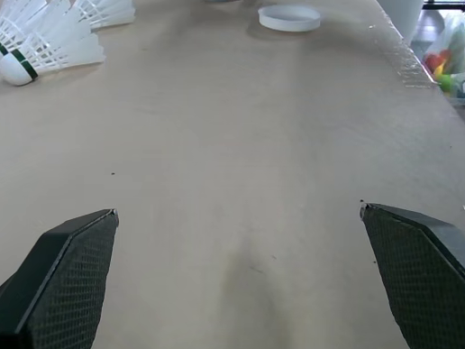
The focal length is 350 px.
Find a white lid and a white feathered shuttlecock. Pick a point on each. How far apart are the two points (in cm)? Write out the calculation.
White lid: pixel (278, 17), depth ≈ 38.4 cm
White feathered shuttlecock: pixel (61, 42), depth ≈ 28.9 cm
Offset in the image plane ≈ 20.5 cm
Depth offset = 38.4 − 28.9 = 9.5 cm
Total distance = √(offset in the image plane² + depth offset²) = √(20.5² + 9.5²) = 22.6 cm
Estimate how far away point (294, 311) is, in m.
0.143
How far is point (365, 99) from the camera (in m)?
0.273
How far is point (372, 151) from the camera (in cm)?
22.2
